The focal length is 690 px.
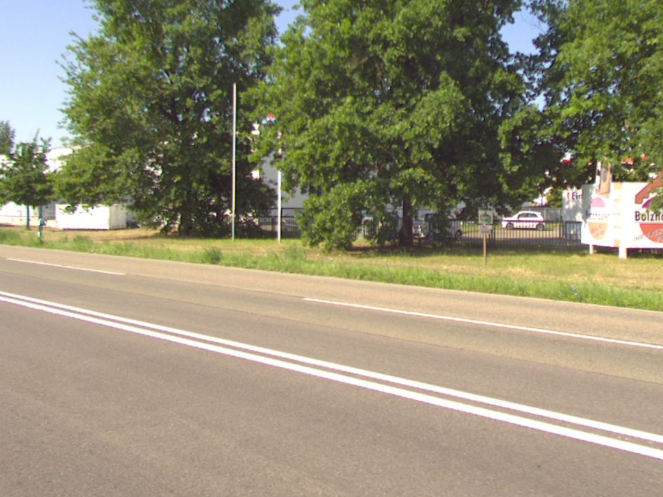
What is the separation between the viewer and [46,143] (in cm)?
5086

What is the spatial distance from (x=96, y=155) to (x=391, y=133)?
57.0ft

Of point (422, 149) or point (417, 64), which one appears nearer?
point (422, 149)

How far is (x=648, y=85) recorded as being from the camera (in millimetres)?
21173

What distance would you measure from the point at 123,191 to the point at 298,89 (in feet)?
39.0

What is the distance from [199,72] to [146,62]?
247 centimetres

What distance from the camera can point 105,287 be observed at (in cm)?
1276

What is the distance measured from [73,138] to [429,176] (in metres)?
22.5

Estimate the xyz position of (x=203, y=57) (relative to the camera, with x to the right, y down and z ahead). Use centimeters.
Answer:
(-583, -850, 3169)

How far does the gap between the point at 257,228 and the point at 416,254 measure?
13.0 meters

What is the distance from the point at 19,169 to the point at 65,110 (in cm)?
1499

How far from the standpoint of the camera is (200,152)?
3270 centimetres

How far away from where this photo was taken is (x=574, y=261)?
823 inches

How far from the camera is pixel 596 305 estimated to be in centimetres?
1076

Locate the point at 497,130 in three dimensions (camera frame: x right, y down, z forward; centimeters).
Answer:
(547, -378, 2222)

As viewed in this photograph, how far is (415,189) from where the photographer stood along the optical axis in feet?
71.5

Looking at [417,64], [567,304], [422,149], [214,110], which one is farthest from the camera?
[214,110]

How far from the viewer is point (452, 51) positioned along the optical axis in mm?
23205

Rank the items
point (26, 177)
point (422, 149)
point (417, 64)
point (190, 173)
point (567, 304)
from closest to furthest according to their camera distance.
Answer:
1. point (567, 304)
2. point (422, 149)
3. point (417, 64)
4. point (190, 173)
5. point (26, 177)

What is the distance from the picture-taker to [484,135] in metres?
23.7

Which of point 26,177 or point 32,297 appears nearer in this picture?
point 32,297

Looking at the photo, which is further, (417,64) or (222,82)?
(222,82)

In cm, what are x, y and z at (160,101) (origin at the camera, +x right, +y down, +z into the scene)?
(-780, -656, 3200)
